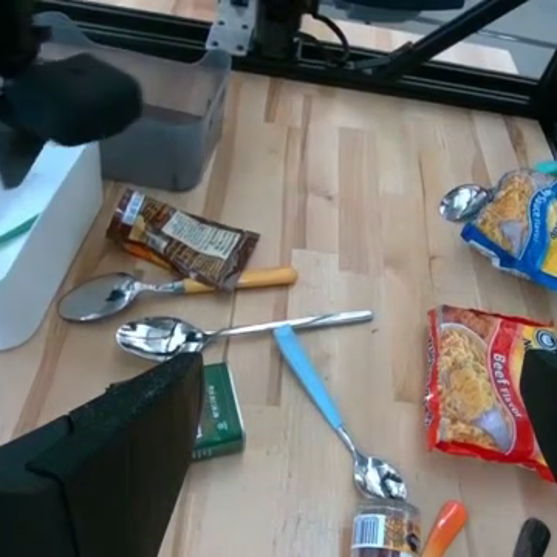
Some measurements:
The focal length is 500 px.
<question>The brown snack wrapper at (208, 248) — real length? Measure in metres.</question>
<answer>Roughly 0.115 m.</answer>
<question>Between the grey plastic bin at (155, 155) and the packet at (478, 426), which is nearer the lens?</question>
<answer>Closer: the packet</answer>
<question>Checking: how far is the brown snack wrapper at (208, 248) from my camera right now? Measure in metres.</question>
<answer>Roughly 0.439 m from the viewpoint.</answer>
